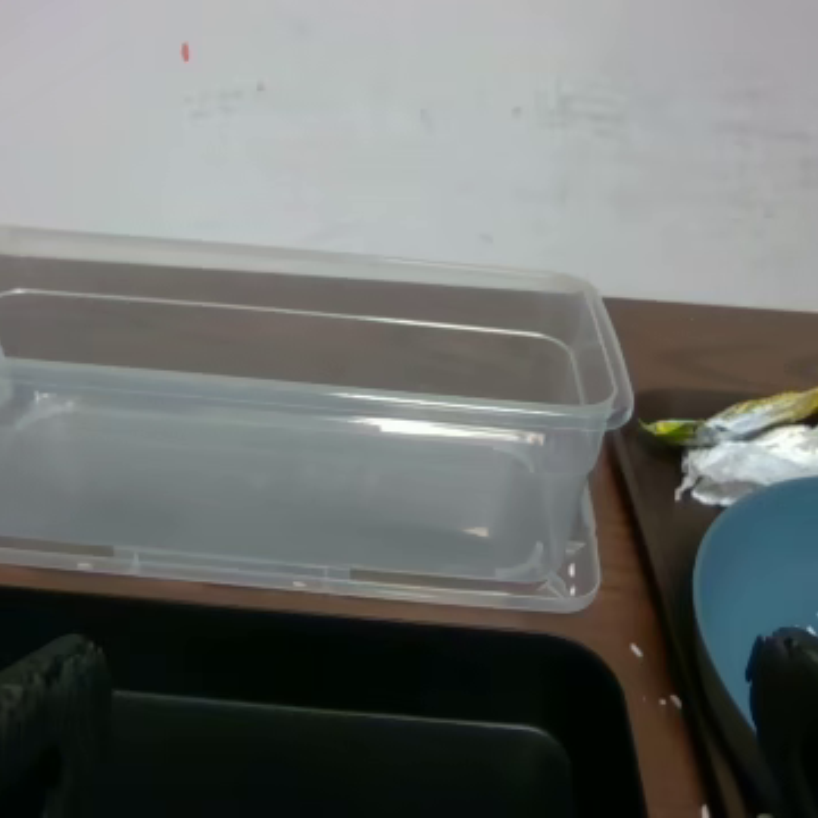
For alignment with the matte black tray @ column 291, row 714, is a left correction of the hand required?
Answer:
yes
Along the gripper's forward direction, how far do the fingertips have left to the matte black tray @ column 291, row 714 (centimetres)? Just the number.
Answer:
12.2
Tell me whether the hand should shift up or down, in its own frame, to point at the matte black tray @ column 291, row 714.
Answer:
down
